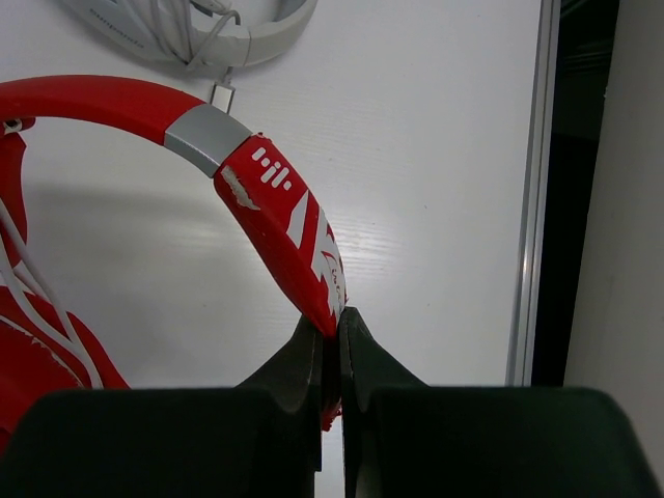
I'd like to know how much farther pixel [502, 348] is than pixel [254, 385] from where the camera is.
A. 0.356 meters
B. 0.536 meters
Answer:
A.
does pixel [283, 274] sit closer to the lens than pixel [136, 20] does
A. No
B. Yes
Answer:
B.
how far is pixel [596, 206] from pixel [136, 20] in real life
A. 0.301 meters
B. 0.531 meters
Answer:
B.
Which object lies further away from the lens, pixel [596, 206] or pixel [128, 34]?
A. pixel [128, 34]
B. pixel [596, 206]
Answer:
B.
